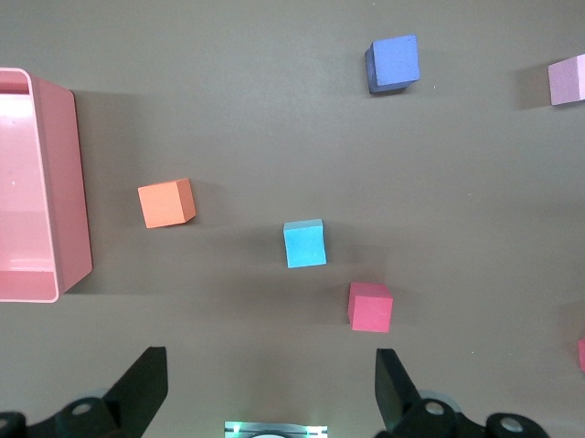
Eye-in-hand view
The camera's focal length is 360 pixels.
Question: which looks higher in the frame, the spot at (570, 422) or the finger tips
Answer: The finger tips

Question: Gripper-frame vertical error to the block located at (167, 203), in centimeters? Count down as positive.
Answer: -6.0

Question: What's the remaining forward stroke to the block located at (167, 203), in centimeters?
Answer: 36.4

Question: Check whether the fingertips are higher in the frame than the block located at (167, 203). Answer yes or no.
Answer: No

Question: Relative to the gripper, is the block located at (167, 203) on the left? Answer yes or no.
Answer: Yes

